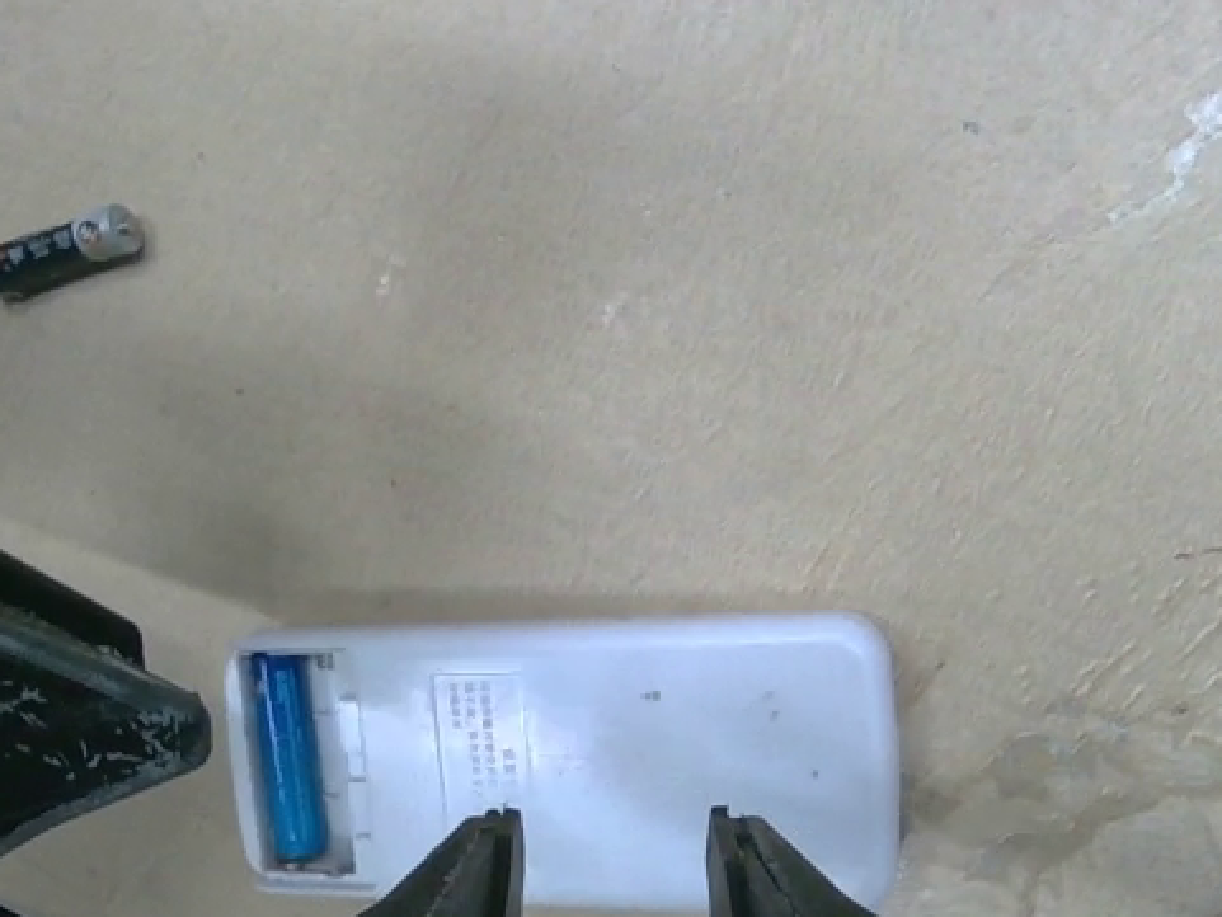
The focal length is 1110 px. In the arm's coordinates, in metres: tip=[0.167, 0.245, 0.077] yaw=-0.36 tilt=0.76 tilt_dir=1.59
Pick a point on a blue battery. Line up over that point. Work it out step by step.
Blue battery: at (275, 671)
Spot straight below the gripper: (707, 744)
Offset right in the image: about -0.089 m
Offset up in the image: about 0.008 m
Image right, in the arm's axes = (cos(yaw), sin(yaw)) = (cos(-0.36), sin(-0.36)) = (0.936, -0.352)
Image up, in the arm's axes = (-sin(yaw), cos(yaw)) = (0.352, 0.936)
Move = offset right * image right + offset up * image up = -0.089 * (0.936, -0.352) + 0.008 * (0.352, 0.936) = (-0.080, 0.039) m
Goal = tip + move = (0.167, 0.245) + (-0.080, 0.039) = (0.087, 0.284) m
Length of the move = sqrt((-0.080)^2 + 0.039^2) = 0.089 m
Lined up before moving (within 0.02 m)? 0.089 >= 0.02, so no
